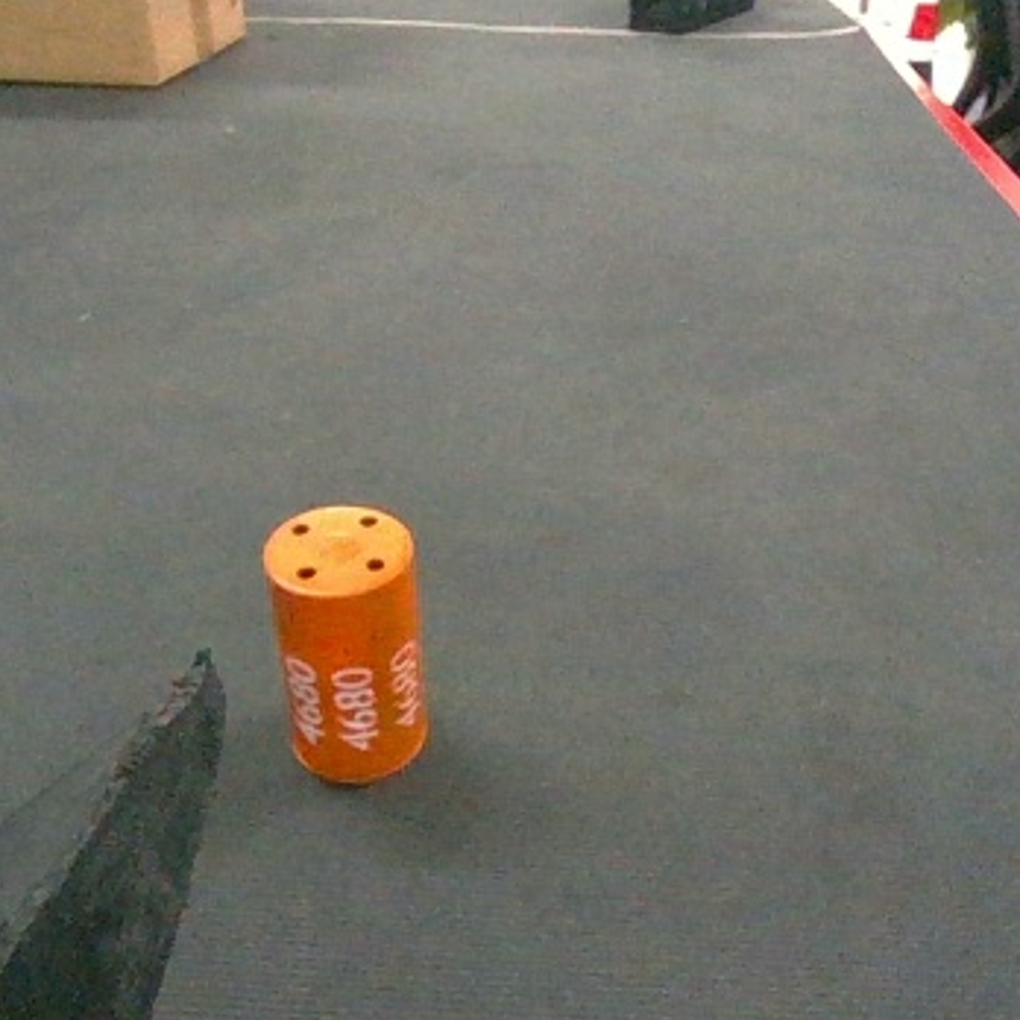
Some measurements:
- What distance separates the orange cap from the camera?
1: 9.8 cm
2: 35.0 cm
3: 18.5 cm
4: 5.2 cm
- 2
- Judging by the image, how wide do you think the orange cap is?
1: 2.2 cm
2: 4.2 cm
3: 8.0 cm
- 2
- How long is the orange cap in actual size?
1: 4.5 cm
2: 9.1 cm
3: 1.1 cm
4: 2.3 cm
- 2
